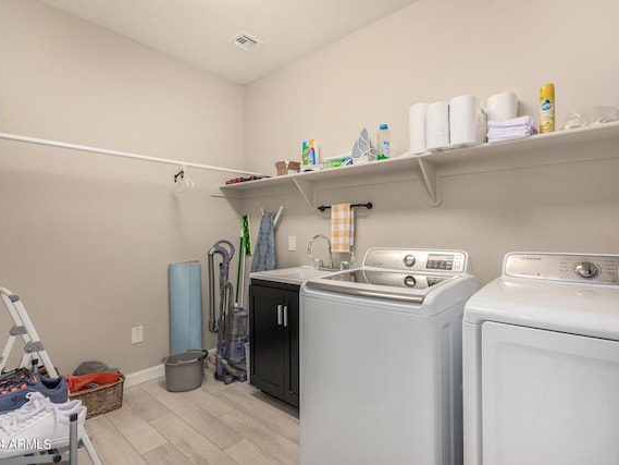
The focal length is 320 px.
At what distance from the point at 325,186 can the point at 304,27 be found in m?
1.17

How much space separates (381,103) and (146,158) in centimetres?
168

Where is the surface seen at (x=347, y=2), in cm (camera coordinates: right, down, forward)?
(25, -150, 211)

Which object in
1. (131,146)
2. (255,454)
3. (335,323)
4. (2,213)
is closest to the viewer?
(335,323)

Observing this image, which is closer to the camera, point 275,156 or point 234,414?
point 234,414

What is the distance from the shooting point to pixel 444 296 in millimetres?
1225

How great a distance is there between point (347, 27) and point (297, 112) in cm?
76

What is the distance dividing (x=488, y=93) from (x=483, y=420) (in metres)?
1.64

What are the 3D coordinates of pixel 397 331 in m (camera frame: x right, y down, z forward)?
(0.33, 0.37, 1.21)

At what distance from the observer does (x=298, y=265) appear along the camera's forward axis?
2.82 m

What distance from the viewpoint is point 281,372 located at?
218 cm

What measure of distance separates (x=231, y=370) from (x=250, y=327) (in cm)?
49

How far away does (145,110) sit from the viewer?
269 cm

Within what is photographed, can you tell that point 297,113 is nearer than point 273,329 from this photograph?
No

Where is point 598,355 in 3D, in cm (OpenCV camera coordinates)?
(75, 32, 81)

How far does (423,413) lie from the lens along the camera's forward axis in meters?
1.13

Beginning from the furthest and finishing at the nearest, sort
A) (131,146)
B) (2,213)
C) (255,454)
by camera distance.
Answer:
(131,146) → (2,213) → (255,454)

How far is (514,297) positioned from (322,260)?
5.49ft

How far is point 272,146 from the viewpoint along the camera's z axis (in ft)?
10.1

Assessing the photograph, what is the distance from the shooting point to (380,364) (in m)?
1.25

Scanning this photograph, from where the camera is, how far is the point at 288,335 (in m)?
2.12

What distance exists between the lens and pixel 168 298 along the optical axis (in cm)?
282

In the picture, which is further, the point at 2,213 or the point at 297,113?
the point at 297,113
